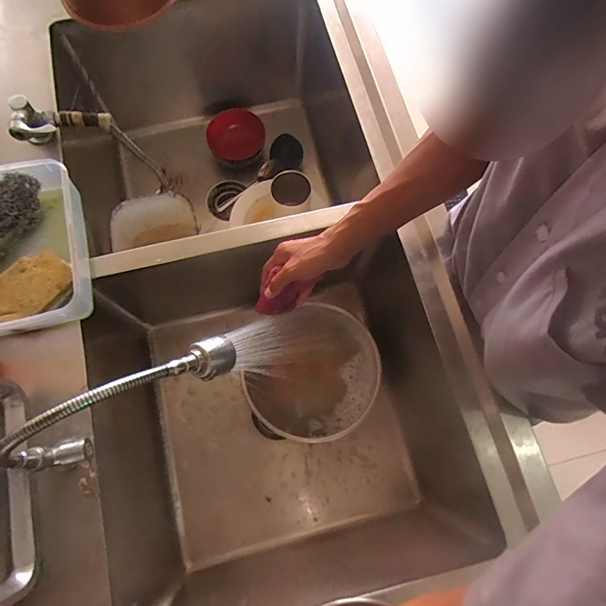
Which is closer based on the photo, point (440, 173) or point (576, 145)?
point (576, 145)

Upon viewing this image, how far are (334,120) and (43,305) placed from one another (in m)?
0.723

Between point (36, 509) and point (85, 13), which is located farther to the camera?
point (85, 13)

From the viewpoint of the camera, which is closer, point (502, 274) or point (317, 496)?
point (502, 274)

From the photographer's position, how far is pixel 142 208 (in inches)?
30.41

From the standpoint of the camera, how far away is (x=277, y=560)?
0.653 meters

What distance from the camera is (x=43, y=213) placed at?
578 millimetres

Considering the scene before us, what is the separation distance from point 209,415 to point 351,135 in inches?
28.03

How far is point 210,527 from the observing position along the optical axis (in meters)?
0.703

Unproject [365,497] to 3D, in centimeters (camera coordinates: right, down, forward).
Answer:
(12.3, 38.8, 74.8)

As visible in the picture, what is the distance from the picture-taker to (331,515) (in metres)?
0.738

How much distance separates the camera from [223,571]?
2.146ft

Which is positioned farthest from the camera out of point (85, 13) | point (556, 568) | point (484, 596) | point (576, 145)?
point (85, 13)

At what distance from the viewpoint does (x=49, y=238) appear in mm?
577

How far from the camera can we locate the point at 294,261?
53.8 cm

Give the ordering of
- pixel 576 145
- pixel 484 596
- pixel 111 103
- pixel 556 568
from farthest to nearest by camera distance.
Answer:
pixel 111 103, pixel 576 145, pixel 484 596, pixel 556 568

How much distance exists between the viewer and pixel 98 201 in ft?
2.487

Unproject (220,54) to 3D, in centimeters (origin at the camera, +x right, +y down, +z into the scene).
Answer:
(-19.2, -57.1, 90.5)

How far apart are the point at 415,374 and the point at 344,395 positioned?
0.143m

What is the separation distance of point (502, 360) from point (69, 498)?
532 mm

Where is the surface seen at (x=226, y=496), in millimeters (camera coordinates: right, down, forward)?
(-151, 381, 725)

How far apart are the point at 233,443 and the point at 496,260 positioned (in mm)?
598

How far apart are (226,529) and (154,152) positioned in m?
0.901
